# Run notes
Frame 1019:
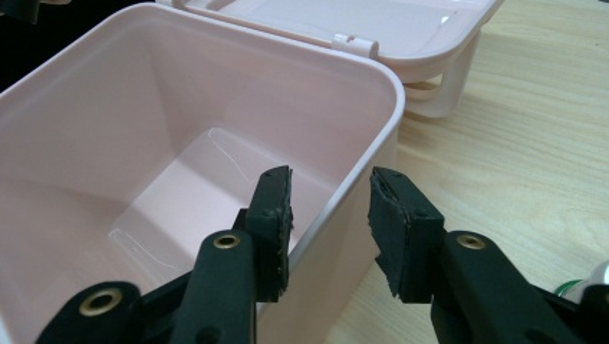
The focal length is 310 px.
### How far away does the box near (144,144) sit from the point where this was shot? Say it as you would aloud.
Twenty-seven centimetres.

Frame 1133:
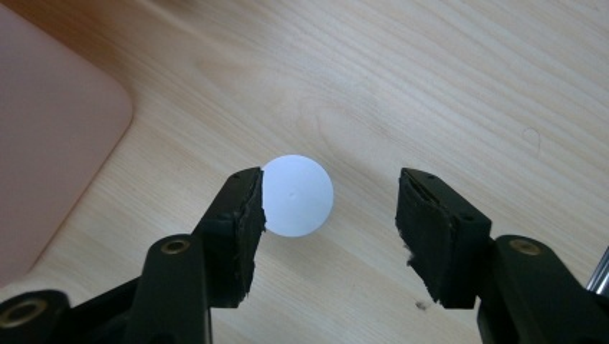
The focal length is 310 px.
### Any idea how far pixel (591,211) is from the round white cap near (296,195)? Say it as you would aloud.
Twenty centimetres.

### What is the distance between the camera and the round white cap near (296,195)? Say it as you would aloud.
Fifteen centimetres.

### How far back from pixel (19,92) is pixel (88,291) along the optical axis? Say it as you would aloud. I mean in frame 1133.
Eight centimetres.

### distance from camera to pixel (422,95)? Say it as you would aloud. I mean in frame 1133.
Twenty-one centimetres.

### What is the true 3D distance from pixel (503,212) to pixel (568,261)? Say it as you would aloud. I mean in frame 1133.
Five centimetres.

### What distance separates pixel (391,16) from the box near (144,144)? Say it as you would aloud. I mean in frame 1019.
Twenty-two centimetres.

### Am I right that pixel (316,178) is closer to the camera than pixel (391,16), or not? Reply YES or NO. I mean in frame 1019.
NO.

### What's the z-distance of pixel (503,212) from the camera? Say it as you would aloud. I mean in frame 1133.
Twenty-one centimetres.

